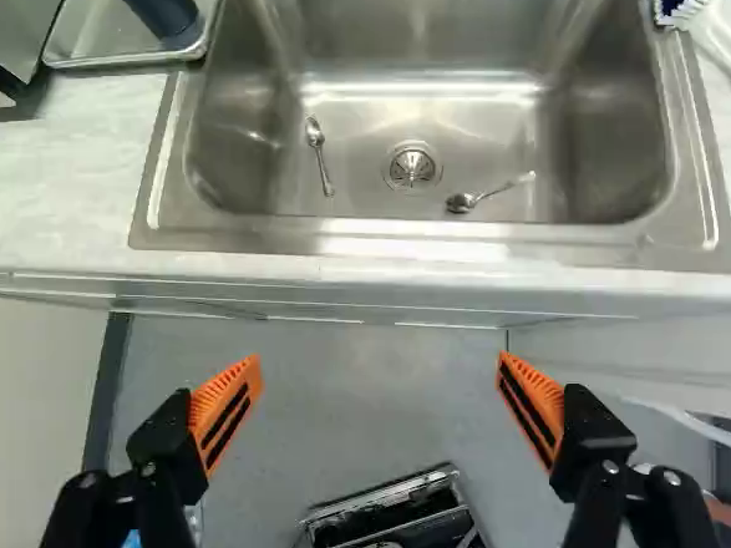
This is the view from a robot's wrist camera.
Can you tell if pixel [234, 361] is more than 2 metres away from the camera? Answer: no
Is pixel [513, 151] further back in the scene than pixel [79, 11]? Answer: yes
Measured from the camera, is pixel [490, 107] farther than pixel [538, 513]? Answer: no
Can you tell how far pixel [435, 174] is from the camera (m)? A rough figure will do. Answer: 0.56
Judging from the image, how far is pixel [79, 11] from pixel [435, 174] (m)? A rough figure will do. Answer: 0.55
Pixel [527, 211] is how far from the camera (m)? A rough figure will do. Answer: 0.52
Any idea how far pixel [490, 107] is from pixel [538, 513] (m)? A rough figure will do. Answer: 1.27
